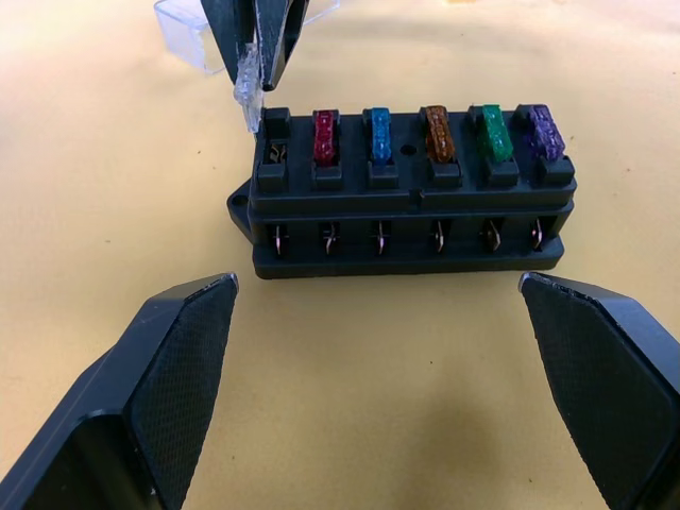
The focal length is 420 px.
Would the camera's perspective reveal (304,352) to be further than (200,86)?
No

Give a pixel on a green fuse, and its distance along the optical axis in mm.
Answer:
[492,131], 117 mm

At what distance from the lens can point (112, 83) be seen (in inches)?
7.89

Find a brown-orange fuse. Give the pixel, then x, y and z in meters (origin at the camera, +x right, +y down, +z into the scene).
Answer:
[435, 126], at (0.027, -0.035, 0.119)

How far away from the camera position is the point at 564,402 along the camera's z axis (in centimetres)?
8.3

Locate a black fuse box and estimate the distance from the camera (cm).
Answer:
(409, 202), 11.7 cm

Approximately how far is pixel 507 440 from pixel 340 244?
0.07 metres

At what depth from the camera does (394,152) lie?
0.12 meters

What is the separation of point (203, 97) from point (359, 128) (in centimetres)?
9.6

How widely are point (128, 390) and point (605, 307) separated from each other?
7.7cm

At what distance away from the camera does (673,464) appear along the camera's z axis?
2.21 inches

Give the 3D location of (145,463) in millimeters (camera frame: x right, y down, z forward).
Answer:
(-28, 31, 59)

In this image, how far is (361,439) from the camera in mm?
102

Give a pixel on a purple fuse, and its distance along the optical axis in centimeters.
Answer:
[544, 129], 11.7 centimeters

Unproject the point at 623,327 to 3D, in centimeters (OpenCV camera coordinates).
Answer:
(4.6, 1.3, 6.7)

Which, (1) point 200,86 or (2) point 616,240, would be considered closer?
(2) point 616,240

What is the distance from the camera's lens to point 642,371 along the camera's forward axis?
0.06m

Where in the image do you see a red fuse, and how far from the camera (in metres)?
(324,137), 0.118 metres

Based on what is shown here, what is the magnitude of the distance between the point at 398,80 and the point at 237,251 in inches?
4.35

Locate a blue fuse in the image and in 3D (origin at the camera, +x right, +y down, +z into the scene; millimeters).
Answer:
[376,133], at (11, -33, 118)

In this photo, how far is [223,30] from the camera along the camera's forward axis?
0.10m

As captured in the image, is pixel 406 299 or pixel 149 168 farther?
pixel 149 168

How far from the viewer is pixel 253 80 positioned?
10.3 cm
